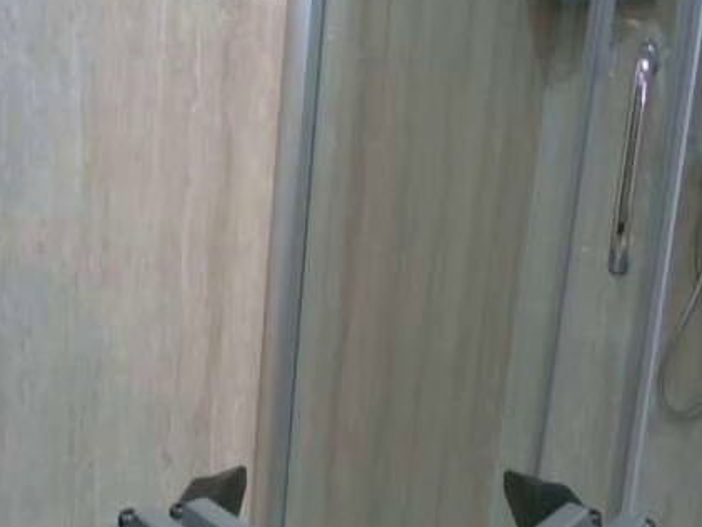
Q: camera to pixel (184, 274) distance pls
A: 62 centimeters
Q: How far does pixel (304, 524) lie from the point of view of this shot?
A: 70 centimeters
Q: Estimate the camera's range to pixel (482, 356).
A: 56 centimeters
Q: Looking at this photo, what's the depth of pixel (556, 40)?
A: 52 centimeters
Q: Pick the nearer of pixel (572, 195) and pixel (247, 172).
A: pixel (572, 195)
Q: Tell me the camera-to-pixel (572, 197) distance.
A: 51 centimeters
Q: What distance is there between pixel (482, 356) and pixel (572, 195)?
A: 15 centimeters
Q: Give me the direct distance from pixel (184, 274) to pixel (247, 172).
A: 12 centimeters
